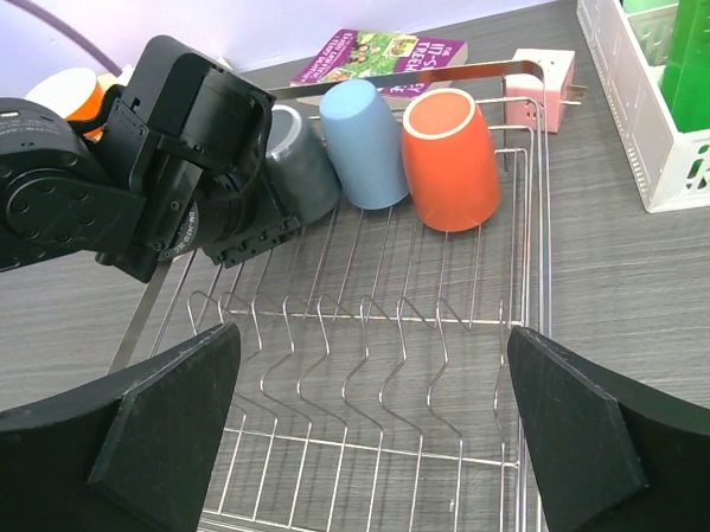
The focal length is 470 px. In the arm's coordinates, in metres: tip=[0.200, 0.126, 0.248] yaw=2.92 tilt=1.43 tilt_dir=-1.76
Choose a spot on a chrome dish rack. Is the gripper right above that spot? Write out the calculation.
Chrome dish rack: at (372, 450)
Spot straight below the gripper: (464, 471)
Offset right in the picture: about -0.072 m
Offset up in the picture: about 0.019 m
Picture right, in the arm's axes = (cos(yaw), sin(yaw)) = (cos(2.92), sin(2.92)) = (-0.976, 0.220)
Picture up, in the arm's axes = (-sin(yaw), cos(yaw)) = (-0.220, -0.976)
Move = offset right * picture right + offset up * picture up = -0.072 * (-0.976, 0.220) + 0.019 * (-0.220, -0.976) = (0.066, -0.034) m
New position = tip + move = (0.200, 0.126) + (0.066, -0.034) = (0.266, 0.092) m
Length of the move = sqrt(0.066^2 + (-0.034)^2) = 0.074 m
Lined up (within 0.02 m)? 0.074 >= 0.02, so no
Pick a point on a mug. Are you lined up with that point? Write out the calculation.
Mug: at (304, 177)
Spot straight below the gripper: (464, 471)
Offset right in the picture: about -0.114 m
Offset up in the picture: about 0.246 m
Picture right, in the arm's axes = (cos(yaw), sin(yaw)) = (cos(2.92), sin(2.92)) = (-0.976, 0.220)
Picture up, in the arm's axes = (-sin(yaw), cos(yaw)) = (-0.220, -0.976)
Move = offset right * picture right + offset up * picture up = -0.114 * (-0.976, 0.220) + 0.246 * (-0.220, -0.976) = (0.057, -0.265) m
New position = tip + move = (0.200, 0.126) + (0.057, -0.265) = (0.257, -0.139) m
Length of the move = sqrt(0.057^2 + (-0.265)^2) = 0.271 m
Lined up (within 0.02 m)? 0.271 >= 0.02, so no
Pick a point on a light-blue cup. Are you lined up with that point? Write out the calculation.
Light-blue cup: at (362, 129)
Spot straight below the gripper: (464, 471)
Offset right in the picture: about -0.049 m
Offset up in the picture: about 0.259 m
Picture right, in the arm's axes = (cos(yaw), sin(yaw)) = (cos(2.92), sin(2.92)) = (-0.976, 0.220)
Picture up, in the arm's axes = (-sin(yaw), cos(yaw)) = (-0.220, -0.976)
Move = offset right * picture right + offset up * picture up = -0.049 * (-0.976, 0.220) + 0.259 * (-0.220, -0.976) = (-0.009, -0.264) m
New position = tip + move = (0.200, 0.126) + (-0.009, -0.264) = (0.191, -0.138) m
Length of the move = sqrt((-0.009)^2 + (-0.264)^2) = 0.264 m
Lined up (within 0.02 m)? 0.264 >= 0.02, so no
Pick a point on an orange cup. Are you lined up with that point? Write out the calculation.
Orange cup: at (448, 151)
Spot straight below the gripper: (464, 471)
Offset right in the picture: about 0.021 m (as if seen from straight overhead; perspective puts the point's pixel left of the landing spot)
Offset up in the picture: about 0.212 m
Picture right, in the arm's axes = (cos(yaw), sin(yaw)) = (cos(2.92), sin(2.92)) = (-0.976, 0.220)
Picture up, in the arm's axes = (-sin(yaw), cos(yaw)) = (-0.220, -0.976)
Move = offset right * picture right + offset up * picture up = 0.021 * (-0.976, 0.220) + 0.212 * (-0.220, -0.976) = (-0.067, -0.202) m
New position = tip + move = (0.200, 0.126) + (-0.067, -0.202) = (0.133, -0.076) m
Length of the move = sqrt((-0.067)^2 + (-0.202)^2) = 0.213 m
Lined up (within 0.02 m)? 0.213 >= 0.02, so no
